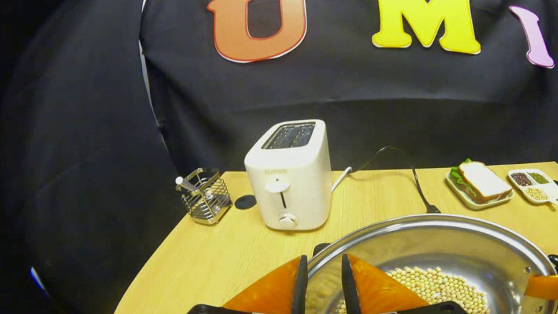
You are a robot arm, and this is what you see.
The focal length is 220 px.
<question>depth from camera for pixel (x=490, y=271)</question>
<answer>around 0.116 meters</answer>
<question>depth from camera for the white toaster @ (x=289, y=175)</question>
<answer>around 0.305 meters</answer>
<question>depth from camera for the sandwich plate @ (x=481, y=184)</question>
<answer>around 0.297 meters</answer>
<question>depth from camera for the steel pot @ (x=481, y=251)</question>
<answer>around 0.133 meters</answer>
